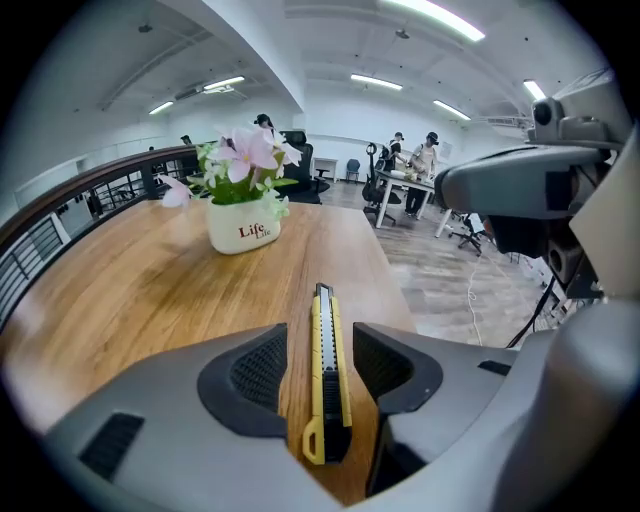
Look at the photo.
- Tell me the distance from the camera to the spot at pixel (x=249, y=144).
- About 13.8 centimetres.
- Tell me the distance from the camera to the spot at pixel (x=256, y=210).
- About 21.7 centimetres.
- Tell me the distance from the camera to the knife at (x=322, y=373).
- About 10.1 centimetres.
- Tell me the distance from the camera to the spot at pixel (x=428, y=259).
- About 162.2 centimetres.
